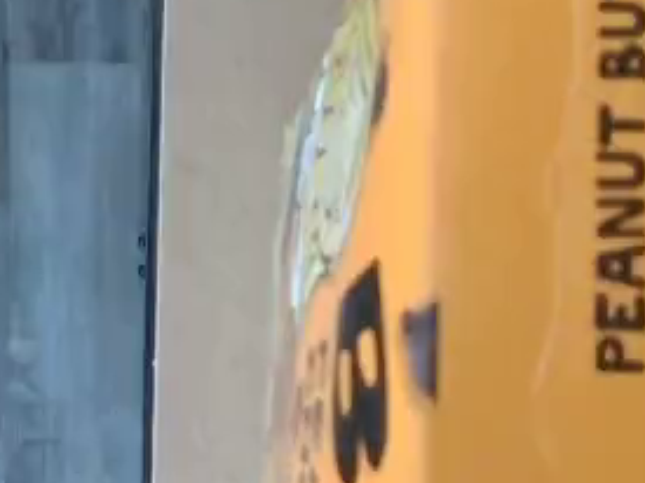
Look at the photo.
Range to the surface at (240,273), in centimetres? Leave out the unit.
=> 26.5
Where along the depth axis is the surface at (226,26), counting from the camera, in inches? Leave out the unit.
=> 10.7
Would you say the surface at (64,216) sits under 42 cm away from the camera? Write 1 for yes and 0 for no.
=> 0
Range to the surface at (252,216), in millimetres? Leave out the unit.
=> 267
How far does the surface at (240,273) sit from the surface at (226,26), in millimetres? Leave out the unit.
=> 48
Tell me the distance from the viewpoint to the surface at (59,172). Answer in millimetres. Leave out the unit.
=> 1003
